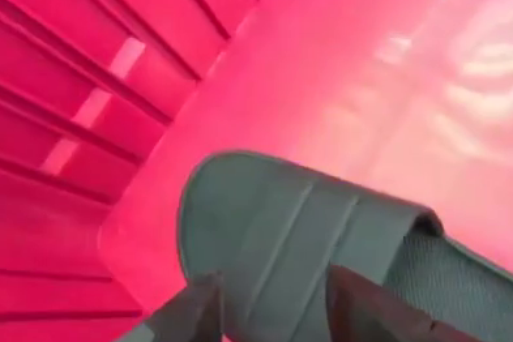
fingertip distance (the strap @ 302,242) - 7 centimeters
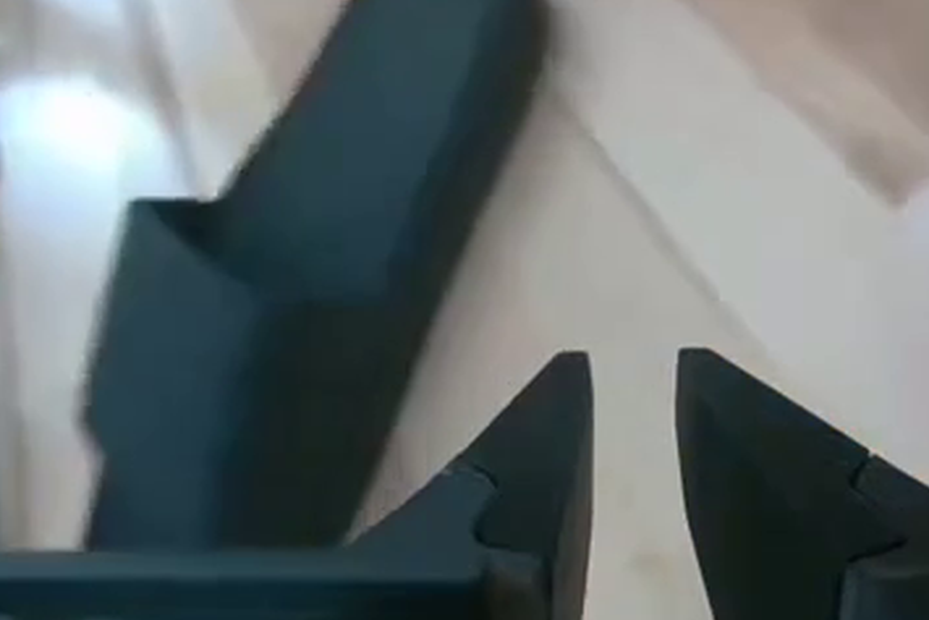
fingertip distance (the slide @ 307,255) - 16 centimeters
